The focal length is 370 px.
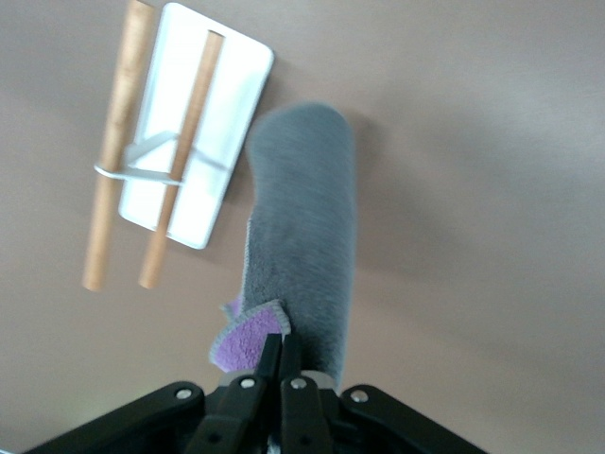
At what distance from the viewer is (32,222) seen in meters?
0.46

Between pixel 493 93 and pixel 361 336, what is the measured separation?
0.32 meters

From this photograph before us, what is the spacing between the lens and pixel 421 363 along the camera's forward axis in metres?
0.50

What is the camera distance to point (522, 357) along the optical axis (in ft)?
1.56

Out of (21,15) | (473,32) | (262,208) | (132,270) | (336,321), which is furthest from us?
(132,270)

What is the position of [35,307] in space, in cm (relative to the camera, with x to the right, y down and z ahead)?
(-38.8, 11.0, 52.1)

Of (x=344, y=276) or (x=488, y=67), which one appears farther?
(x=488, y=67)

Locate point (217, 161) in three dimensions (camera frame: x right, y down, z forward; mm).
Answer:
(-94, -75, 395)

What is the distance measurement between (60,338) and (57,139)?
31.0cm

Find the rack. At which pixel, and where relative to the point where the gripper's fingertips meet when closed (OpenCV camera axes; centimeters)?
[222, 105], offset (-7.3, -18.9, 20.3)

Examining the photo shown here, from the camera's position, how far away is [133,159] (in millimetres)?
303

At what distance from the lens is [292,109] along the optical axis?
0.21m

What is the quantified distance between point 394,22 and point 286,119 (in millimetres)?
192

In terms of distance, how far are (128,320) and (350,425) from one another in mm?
491

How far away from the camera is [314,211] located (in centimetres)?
18.6

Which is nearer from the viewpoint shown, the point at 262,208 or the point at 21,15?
the point at 262,208

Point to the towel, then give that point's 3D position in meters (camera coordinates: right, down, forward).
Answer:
(306,227), at (0.001, -0.002, 0.183)

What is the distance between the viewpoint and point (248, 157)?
39.5cm

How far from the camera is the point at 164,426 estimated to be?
3.93 inches
